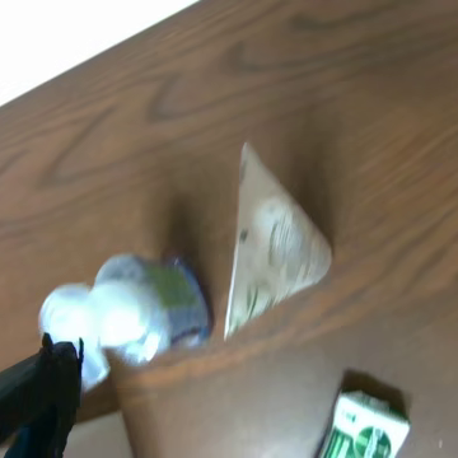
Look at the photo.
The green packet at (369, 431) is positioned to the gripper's right.
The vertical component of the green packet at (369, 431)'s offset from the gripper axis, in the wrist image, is 200 millimetres down.
